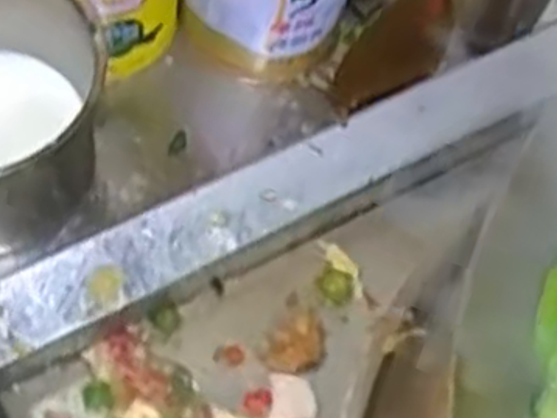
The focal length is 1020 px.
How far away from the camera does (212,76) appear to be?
0.61 metres

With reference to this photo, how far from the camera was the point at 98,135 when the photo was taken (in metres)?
0.58

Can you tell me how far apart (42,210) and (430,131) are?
0.23 m

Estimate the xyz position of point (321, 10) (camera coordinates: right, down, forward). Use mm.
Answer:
(24, -111, 564)

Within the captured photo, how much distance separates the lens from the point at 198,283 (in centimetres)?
57.8

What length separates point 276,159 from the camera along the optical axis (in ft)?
1.87

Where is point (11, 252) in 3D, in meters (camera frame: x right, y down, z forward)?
(-0.141, 0.023, 0.533)

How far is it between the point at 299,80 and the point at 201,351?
6.71 inches

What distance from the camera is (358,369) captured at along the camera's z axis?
0.57 metres

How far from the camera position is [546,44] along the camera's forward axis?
0.62 meters

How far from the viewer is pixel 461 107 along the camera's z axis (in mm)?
612

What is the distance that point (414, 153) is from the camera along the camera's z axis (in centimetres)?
60.6

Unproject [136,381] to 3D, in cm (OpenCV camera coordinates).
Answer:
(-7.6, 9.2, 55.1)

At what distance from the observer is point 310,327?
0.57m
